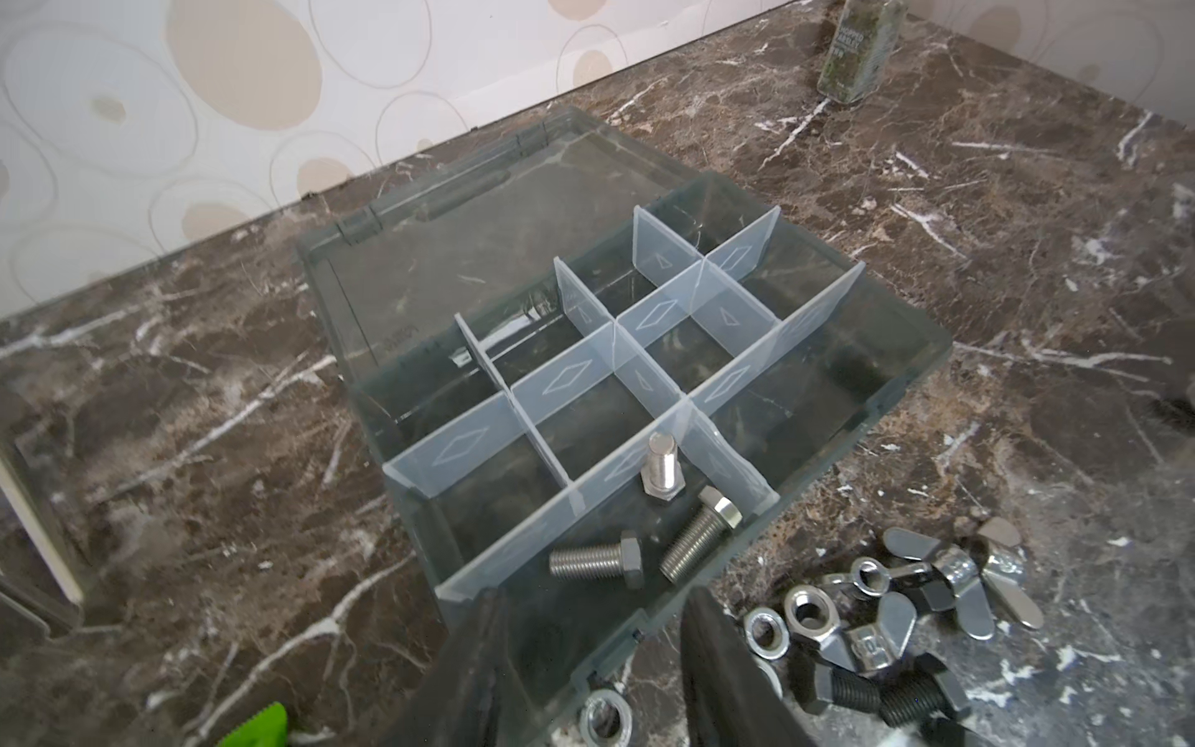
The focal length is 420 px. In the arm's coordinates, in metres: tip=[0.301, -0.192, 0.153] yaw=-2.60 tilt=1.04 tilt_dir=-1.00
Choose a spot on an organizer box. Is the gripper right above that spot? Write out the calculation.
Organizer box: at (895, 389)
Spot straight below the gripper: (602, 637)
Error right in the picture ≈ 0.158 m
Error up in the picture ≈ 0.103 m
Picture right, in the arm's axes = (cos(yaw), sin(yaw)) = (cos(-2.60), sin(-2.60)) = (-0.857, -0.516)
Picture up, in the arm's axes = (-sin(yaw), cos(yaw)) = (0.516, -0.857)
Move = error right * picture right + error up * picture up = 0.158 * (-0.857, -0.516) + 0.103 * (0.516, -0.857) = (-0.082, -0.170) m
Goal = tip + move = (0.301, -0.192) + (-0.082, -0.170) = (0.219, -0.362) m
Distance to move = sqrt((-0.082)^2 + (-0.170)^2) = 0.189 m
Lined up (within 0.02 m)? 0.189 >= 0.02, so no
